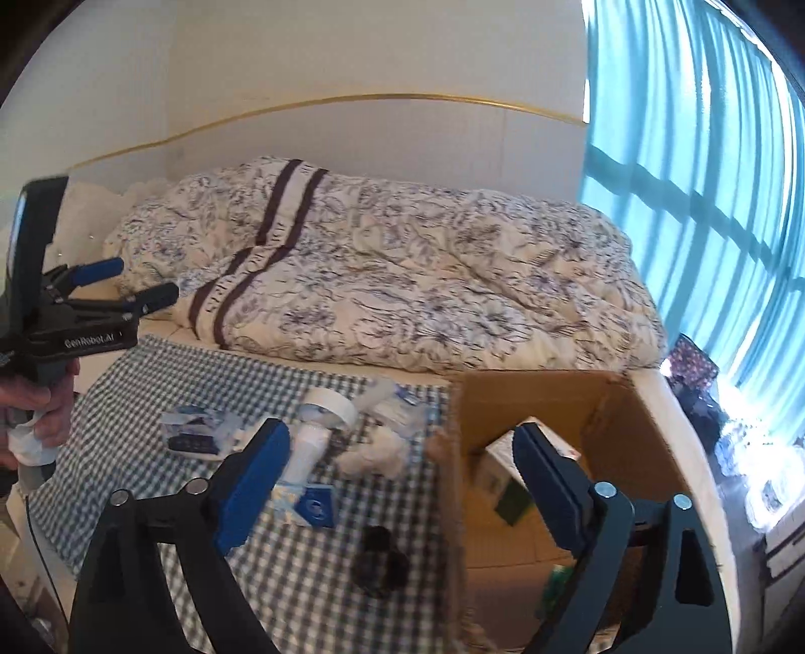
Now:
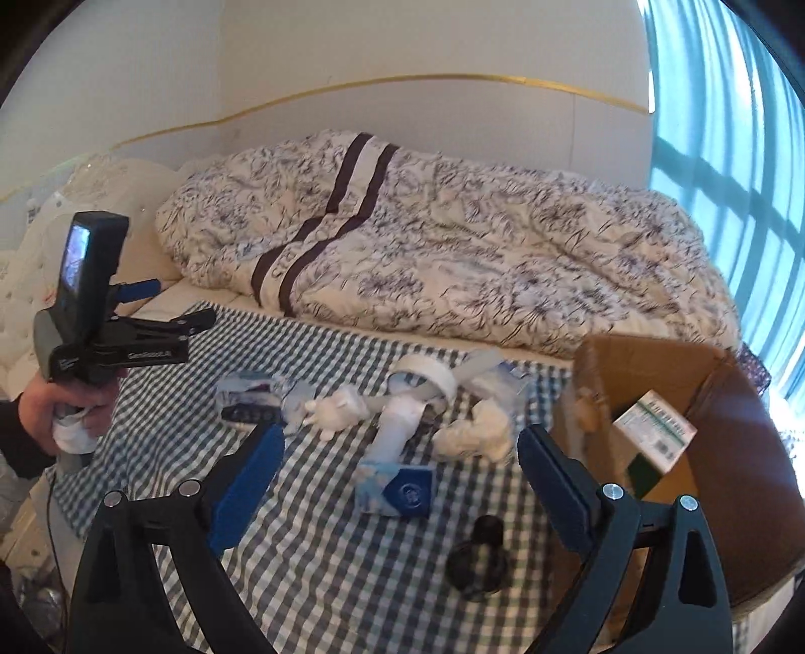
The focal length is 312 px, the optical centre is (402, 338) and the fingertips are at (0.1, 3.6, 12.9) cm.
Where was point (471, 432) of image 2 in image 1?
[366, 456]
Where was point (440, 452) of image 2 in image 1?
[345, 472]
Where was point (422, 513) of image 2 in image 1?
[327, 524]
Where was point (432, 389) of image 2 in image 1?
[336, 418]
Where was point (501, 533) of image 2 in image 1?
[395, 540]
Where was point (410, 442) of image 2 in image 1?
[320, 464]
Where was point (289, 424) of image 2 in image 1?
[221, 451]
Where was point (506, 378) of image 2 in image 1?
[403, 405]
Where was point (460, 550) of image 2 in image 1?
[362, 554]
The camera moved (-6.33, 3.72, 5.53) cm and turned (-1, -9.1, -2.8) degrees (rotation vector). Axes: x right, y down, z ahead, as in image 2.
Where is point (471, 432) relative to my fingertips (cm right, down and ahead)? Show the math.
In image 1: (366, 456)
Lens distortion: too large to triangulate
Depth by eye ~ 30.4 cm
Right of the camera ~ 7.1 cm
Down from the camera ~ 9.7 cm
From the fingertips = (right, down, depth) - fingertips = (7.1, 9.7, 30.4) - (0.1, 3.6, 12.9) = (7.0, 6.1, 17.5) cm
Is that point where the fingertips would close? no
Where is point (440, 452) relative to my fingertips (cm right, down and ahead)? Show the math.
In image 1: (345, 472)
Lens distortion: too large to triangulate
Depth by eye ~ 31.5 cm
Right of the camera ~ 4.2 cm
Down from the camera ~ 12.2 cm
From the fingertips = (right, down, depth) - fingertips = (4.2, 12.2, 31.5) - (0.1, 3.6, 12.9) = (4.1, 8.6, 18.6) cm
Is that point where the fingertips would close? no
